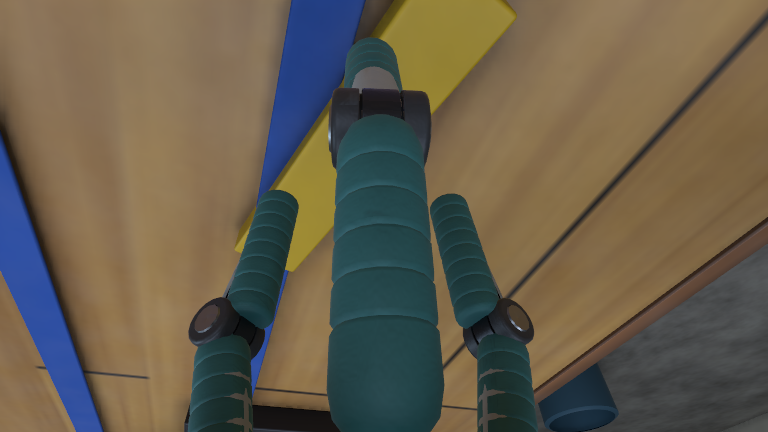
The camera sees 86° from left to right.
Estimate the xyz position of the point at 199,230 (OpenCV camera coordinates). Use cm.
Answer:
(-11.6, 0.9, 25.8)

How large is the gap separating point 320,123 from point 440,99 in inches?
2.18

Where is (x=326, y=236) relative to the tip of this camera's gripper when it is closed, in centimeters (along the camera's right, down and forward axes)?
(-3.2, 2.4, 13.6)

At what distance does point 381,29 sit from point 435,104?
0.129 feet

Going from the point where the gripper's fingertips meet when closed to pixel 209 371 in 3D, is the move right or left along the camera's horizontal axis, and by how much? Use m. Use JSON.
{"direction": "left", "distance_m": 0.036}

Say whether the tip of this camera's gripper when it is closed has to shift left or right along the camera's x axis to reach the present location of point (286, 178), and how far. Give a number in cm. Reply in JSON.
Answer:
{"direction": "left", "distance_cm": 4.4}

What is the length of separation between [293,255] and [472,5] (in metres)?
0.17

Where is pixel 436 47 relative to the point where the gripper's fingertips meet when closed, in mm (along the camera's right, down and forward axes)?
(26, -58, 35)

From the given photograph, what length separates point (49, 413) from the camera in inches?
17.35

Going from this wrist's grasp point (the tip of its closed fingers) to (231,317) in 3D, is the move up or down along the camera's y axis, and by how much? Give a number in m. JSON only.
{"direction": "down", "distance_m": 0.037}

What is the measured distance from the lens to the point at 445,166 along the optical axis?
231 mm

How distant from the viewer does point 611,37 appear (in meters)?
0.18

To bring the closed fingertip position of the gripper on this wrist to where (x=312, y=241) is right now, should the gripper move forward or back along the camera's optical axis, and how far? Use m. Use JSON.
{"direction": "forward", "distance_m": 0.112}

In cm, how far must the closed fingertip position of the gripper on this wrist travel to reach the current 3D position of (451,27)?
7.7

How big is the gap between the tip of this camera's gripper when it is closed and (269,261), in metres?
0.04

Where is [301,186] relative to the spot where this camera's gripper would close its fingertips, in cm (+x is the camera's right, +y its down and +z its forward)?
(-3.7, -0.5, 8.3)

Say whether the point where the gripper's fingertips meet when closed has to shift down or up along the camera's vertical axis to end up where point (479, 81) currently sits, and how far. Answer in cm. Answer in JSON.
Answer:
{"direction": "up", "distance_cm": 5.4}

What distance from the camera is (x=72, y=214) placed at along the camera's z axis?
9.62 inches

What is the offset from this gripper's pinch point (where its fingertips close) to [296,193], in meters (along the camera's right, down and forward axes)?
(-0.041, -0.002, 0.086)

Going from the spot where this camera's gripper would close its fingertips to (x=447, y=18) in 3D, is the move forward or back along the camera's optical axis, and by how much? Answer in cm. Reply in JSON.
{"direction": "forward", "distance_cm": 2.8}
